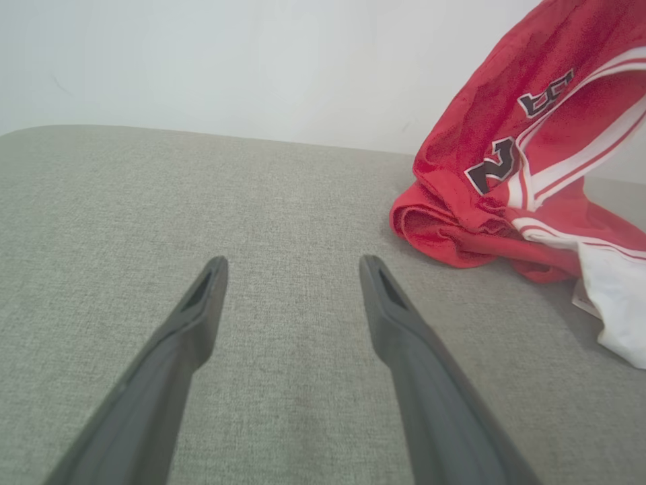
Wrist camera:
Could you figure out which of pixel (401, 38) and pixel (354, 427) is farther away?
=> pixel (401, 38)
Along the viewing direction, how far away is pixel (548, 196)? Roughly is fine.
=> 27 centimeters
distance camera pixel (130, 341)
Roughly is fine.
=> 16 centimeters
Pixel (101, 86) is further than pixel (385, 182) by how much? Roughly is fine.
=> 14 centimeters
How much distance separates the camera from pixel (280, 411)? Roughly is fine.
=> 16 centimeters
